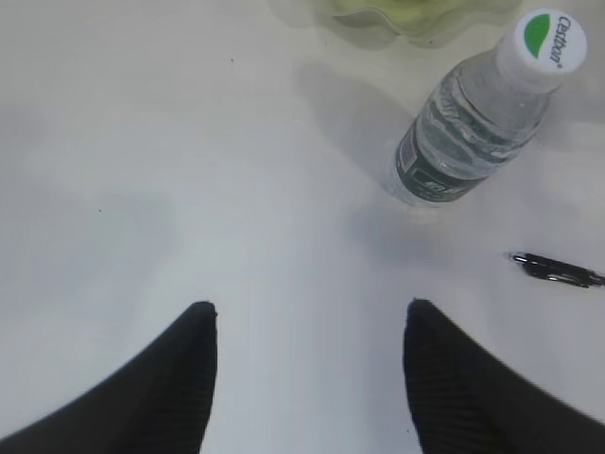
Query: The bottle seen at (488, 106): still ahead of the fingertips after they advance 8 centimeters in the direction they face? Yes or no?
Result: Yes
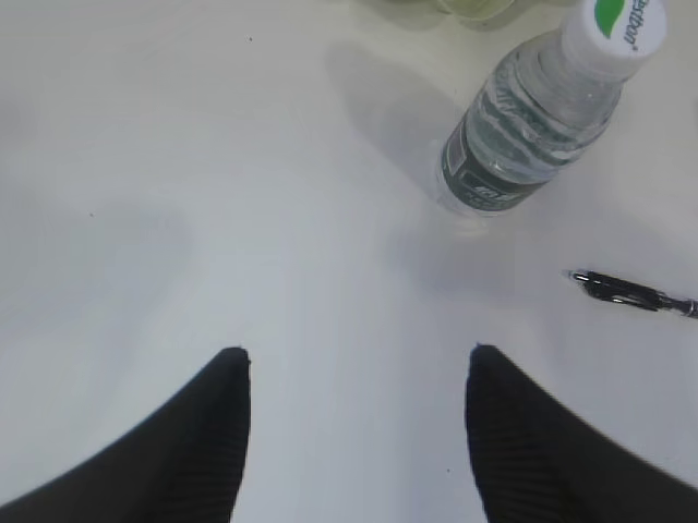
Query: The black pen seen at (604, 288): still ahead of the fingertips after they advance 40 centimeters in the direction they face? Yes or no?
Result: No
